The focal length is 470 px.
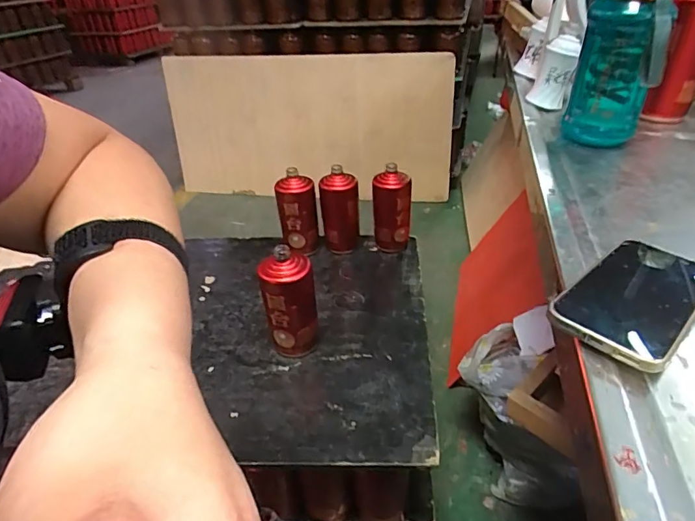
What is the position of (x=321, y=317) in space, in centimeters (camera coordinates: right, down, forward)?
(-4.7, 10.6, 86.9)

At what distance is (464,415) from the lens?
108.7 cm

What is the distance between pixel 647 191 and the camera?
1.640 feet

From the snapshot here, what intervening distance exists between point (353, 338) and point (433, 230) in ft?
3.091

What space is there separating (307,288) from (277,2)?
122.5cm

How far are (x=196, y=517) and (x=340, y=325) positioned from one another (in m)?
0.715

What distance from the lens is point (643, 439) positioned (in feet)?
0.788

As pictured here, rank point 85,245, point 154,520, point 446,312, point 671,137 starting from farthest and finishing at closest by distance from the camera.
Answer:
point 446,312 > point 671,137 > point 85,245 > point 154,520

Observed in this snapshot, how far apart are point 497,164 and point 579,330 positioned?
142.5 centimetres

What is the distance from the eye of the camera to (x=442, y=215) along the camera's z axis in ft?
5.824

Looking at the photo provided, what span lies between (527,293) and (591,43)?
0.681 m

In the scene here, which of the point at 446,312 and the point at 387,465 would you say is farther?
the point at 446,312

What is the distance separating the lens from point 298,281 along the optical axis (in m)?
0.730

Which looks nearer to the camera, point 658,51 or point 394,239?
point 658,51

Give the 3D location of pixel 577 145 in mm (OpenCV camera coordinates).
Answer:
(312, -155, 616)

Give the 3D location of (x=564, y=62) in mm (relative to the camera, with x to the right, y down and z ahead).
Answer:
(325, -295, 681)

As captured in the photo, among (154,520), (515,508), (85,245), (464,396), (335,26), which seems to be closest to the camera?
(154,520)

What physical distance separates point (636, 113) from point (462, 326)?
30.99 inches

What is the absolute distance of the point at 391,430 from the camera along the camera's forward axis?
66.1cm

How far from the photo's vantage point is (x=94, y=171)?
296 mm

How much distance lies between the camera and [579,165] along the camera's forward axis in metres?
0.569

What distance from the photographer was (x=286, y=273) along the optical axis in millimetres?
707
